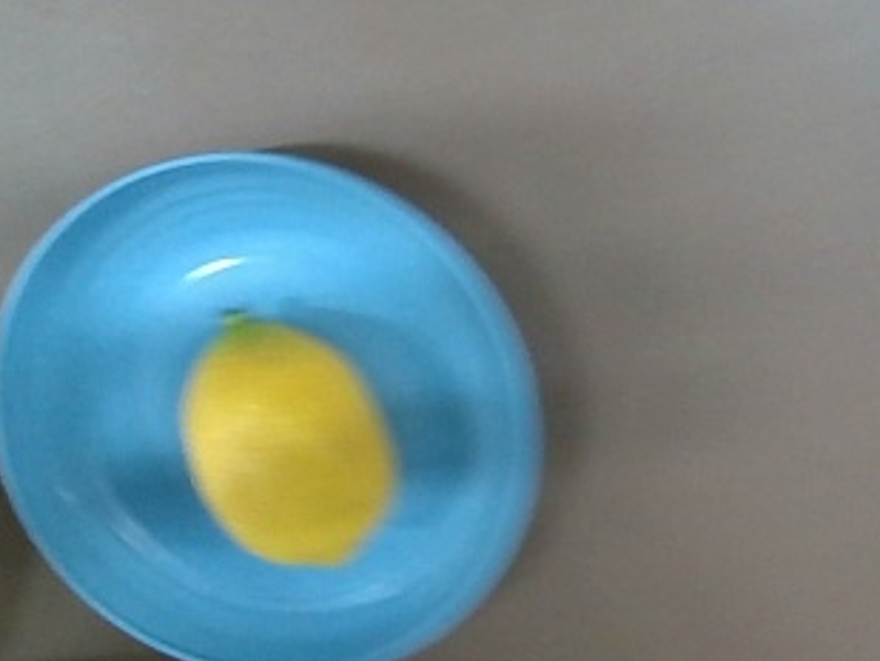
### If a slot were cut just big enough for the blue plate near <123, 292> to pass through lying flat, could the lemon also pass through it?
yes

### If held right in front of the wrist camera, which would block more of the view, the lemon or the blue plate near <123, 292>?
the blue plate

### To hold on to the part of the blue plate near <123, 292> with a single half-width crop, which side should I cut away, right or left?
right

